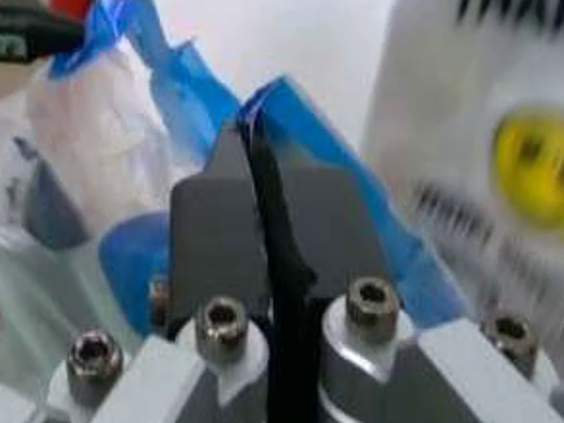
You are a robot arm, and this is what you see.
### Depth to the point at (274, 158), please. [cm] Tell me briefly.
Somewhere near 12.6 centimeters.

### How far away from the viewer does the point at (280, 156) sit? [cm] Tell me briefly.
Roughly 12.7 centimeters from the viewpoint.

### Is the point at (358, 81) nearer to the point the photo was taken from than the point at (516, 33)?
no

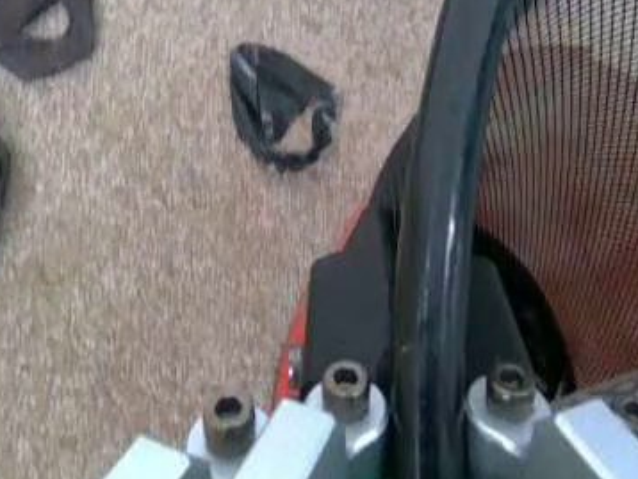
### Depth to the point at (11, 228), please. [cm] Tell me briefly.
Somewhere near 28.8 centimeters.

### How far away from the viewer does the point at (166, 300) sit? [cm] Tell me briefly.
Roughly 30.4 centimeters from the viewpoint.

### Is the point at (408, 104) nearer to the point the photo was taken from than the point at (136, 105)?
no

